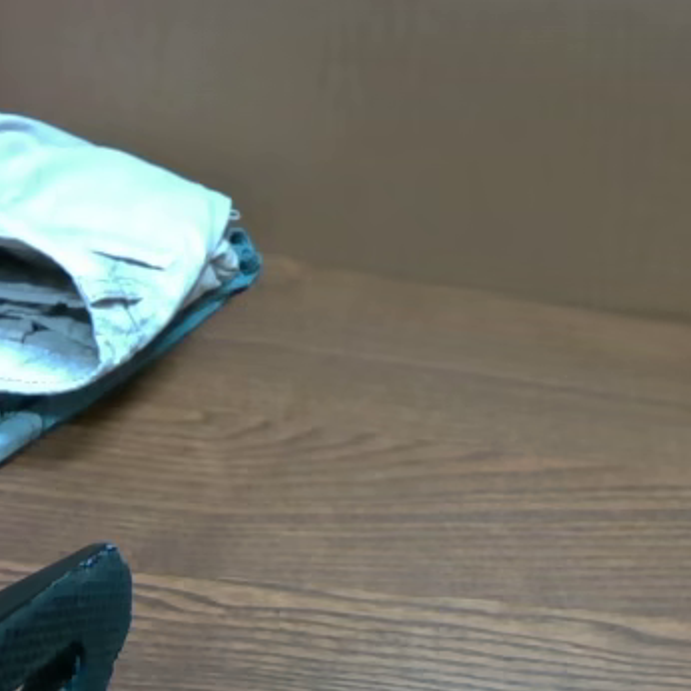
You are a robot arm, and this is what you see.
What distance is the fabric at pixel x=10, y=250 from the robot's fingertips? Answer in inches. A rough figure will do.
13 inches
